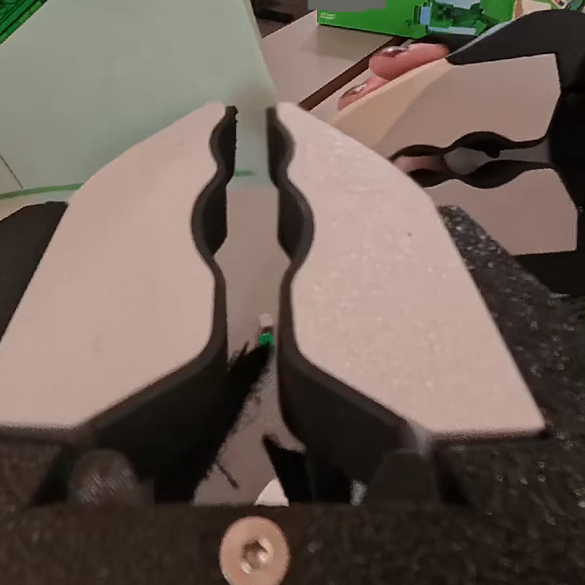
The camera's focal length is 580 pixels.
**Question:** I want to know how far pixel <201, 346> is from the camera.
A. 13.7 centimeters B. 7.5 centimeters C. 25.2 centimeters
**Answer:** B

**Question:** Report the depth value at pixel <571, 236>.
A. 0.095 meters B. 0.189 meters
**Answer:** B

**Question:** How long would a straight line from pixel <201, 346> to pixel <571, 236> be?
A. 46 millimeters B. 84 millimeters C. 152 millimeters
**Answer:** C

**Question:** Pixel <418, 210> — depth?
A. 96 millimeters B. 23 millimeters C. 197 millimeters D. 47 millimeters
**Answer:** A

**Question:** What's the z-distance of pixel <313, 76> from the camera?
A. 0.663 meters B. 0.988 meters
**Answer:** A

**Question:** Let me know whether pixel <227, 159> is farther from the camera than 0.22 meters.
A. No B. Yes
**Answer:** A

